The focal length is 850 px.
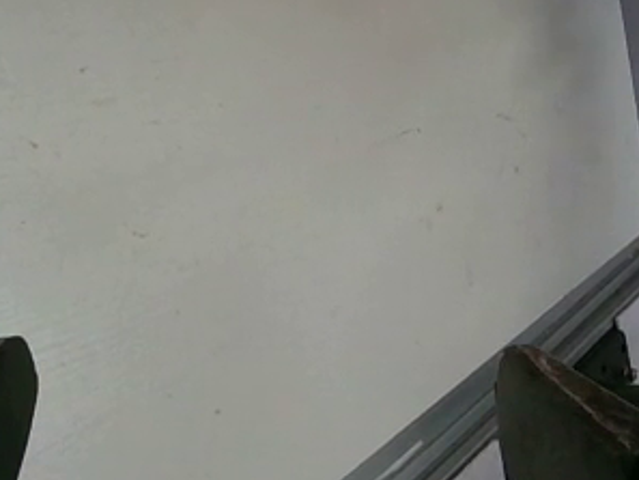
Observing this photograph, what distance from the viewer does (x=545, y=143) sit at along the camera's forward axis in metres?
0.618

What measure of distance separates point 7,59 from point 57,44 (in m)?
0.023

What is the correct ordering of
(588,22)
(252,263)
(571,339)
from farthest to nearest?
(588,22), (571,339), (252,263)

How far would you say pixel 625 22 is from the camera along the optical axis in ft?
2.600

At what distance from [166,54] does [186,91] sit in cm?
1.7

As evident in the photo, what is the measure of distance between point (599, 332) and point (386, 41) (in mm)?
317

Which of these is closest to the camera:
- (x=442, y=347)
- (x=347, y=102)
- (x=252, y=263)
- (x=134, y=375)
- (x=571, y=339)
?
(x=134, y=375)

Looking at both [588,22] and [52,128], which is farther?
[588,22]

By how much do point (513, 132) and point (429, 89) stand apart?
101mm

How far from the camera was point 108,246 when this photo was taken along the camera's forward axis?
1.084 feet

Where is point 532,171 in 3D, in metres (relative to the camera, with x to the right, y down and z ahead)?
(0.149, -0.048, 0.598)

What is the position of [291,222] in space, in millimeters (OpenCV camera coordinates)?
(-14, -8, 411)

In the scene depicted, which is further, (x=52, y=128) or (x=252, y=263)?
(x=252, y=263)

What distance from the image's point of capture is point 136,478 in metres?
0.335

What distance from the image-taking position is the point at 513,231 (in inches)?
22.68

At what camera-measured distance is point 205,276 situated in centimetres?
36.7

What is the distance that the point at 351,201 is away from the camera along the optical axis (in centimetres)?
44.6

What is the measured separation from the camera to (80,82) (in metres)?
0.325

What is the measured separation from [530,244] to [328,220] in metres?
0.215

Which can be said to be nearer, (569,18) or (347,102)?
(347,102)

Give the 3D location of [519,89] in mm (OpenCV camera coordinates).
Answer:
(137, -103, 589)

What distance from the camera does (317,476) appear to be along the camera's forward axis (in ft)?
1.368

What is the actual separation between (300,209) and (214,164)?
2.31 inches
